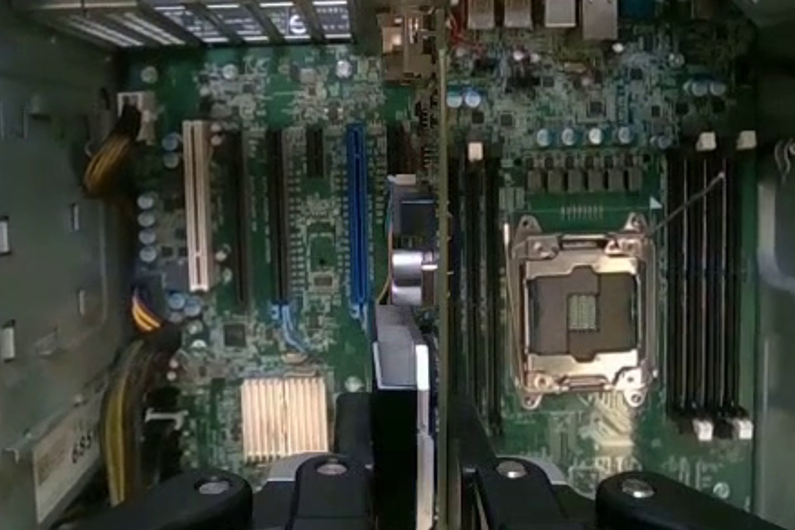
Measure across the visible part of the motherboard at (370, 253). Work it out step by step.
Real size ~ 31.8 cm
Opposite edges: (134, 257), (751, 247)
Size in pixels = sqrt((751 - 134)**2 + (257 - 247)**2) = 617 px
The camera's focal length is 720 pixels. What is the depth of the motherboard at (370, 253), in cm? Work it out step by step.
Depth = focal length * real size / size in pixels = 720 * 31.8 / 617 = 37.1 cm
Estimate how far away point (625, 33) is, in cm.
36.2
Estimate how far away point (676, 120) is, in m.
0.365
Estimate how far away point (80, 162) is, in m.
0.324
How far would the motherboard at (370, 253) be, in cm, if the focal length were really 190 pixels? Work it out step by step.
Depth = focal length * real size / size in pixels = 190 * 31.8 / 617 = 9.8 cm
